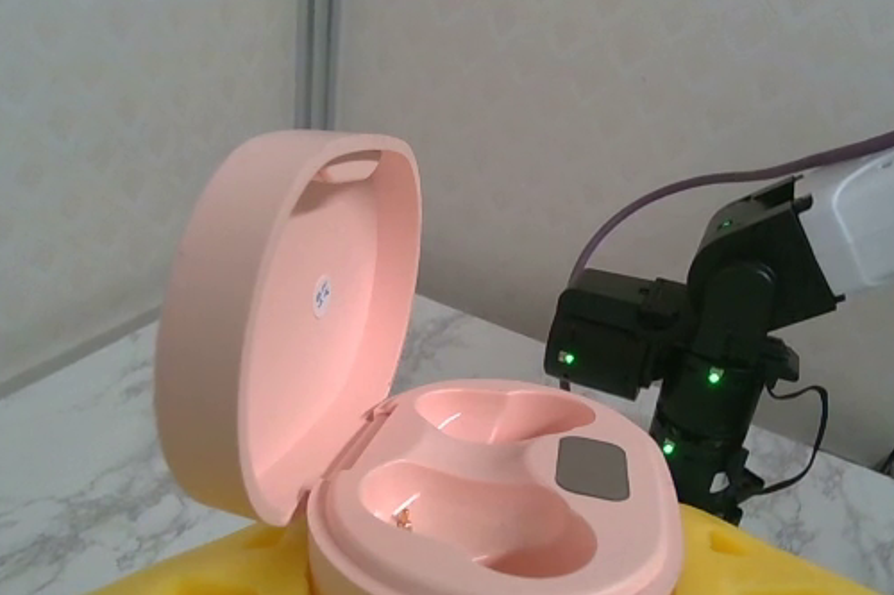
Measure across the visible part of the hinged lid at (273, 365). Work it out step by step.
Real span ≈ 4.2 cm
Endpoints: (241, 513), (326, 133)
Span in the image = √((326 − 241)² + (513 − 133)²) = 389 px
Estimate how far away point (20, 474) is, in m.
0.494
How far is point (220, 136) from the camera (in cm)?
72.6
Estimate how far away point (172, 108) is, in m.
0.653
